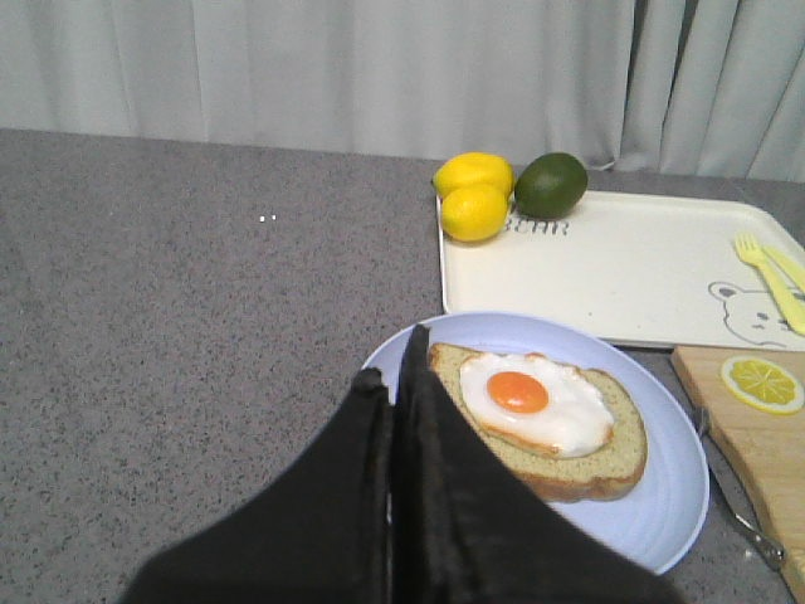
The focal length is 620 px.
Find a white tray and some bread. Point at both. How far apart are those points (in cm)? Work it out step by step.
White tray: at (638, 269), depth ≈ 60.7 cm
Bread: at (605, 475), depth ≈ 37.6 cm
Offset in the image plane ≈ 16.6 cm
Depth offset = 60.7 − 37.6 = 23.1 cm
Straight-line distance = √(offset in the image plane² + depth offset²) = √(16.6² + 23.1²) = 28.4 cm
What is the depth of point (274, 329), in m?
0.499
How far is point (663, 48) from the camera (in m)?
0.716
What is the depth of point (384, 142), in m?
0.788
